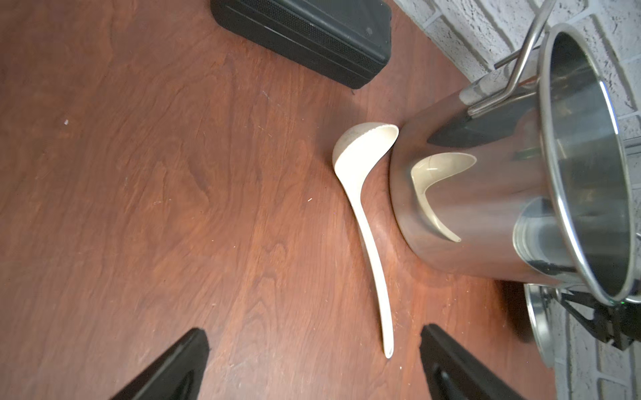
Is the black case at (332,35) left or right of the robot hand?
(a) right
(b) left
a
What's the distance from my viewpoint to the black case?
(a) 0.114 m
(b) 0.060 m
(c) 0.216 m
(d) 0.032 m
c
What lateral and vertical jog brings the TCP onto the line toward the spoon at (368,139)?
(a) 0.053 m right, then 0.042 m up
(b) 0.053 m right, then 0.042 m down
(c) 0.053 m left, then 0.042 m up
(d) 0.053 m left, then 0.042 m down
a
How far ahead of your fingertips is the spoon at (368,139), counting only the way the gripper faces?
(a) 0.168 m
(b) 0.317 m
(c) 0.089 m
(d) 0.047 m
a
